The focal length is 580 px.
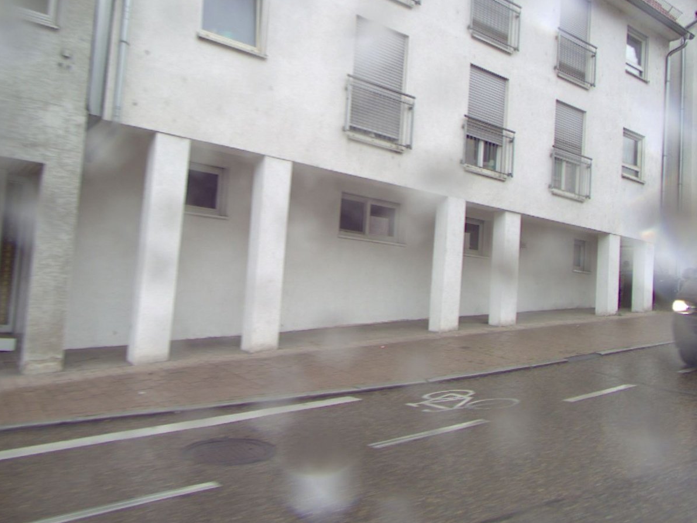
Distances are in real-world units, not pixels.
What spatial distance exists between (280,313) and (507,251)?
17.7 feet

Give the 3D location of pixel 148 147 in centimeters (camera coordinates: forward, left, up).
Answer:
(809, 293, 159)

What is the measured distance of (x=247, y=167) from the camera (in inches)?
425

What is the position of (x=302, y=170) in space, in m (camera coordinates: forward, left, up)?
(11.62, 0.94, 1.78)

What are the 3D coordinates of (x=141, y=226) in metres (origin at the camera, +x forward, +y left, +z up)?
(8.00, 2.98, 0.48)

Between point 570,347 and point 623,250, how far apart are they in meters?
11.1

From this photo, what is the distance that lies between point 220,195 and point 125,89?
10.3 feet

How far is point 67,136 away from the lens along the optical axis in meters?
7.23

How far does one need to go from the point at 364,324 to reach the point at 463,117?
15.1 feet

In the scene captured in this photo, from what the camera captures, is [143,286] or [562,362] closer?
[143,286]

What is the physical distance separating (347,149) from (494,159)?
4313 mm

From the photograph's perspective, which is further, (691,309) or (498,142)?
(498,142)

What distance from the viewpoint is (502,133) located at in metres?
13.2

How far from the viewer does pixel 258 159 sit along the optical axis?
9204 millimetres

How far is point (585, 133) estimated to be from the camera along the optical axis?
1535 centimetres

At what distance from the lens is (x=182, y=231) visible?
32.8 feet

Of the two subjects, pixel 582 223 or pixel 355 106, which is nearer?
pixel 355 106

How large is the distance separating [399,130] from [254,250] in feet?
12.8

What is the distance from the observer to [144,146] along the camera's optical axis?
8200mm

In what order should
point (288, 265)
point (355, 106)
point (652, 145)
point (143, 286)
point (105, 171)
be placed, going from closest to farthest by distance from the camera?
point (143, 286), point (105, 171), point (355, 106), point (288, 265), point (652, 145)

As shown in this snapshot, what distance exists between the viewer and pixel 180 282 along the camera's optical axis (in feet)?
32.7

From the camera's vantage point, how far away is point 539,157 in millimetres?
14097

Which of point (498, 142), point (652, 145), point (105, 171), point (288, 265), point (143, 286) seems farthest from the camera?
point (652, 145)
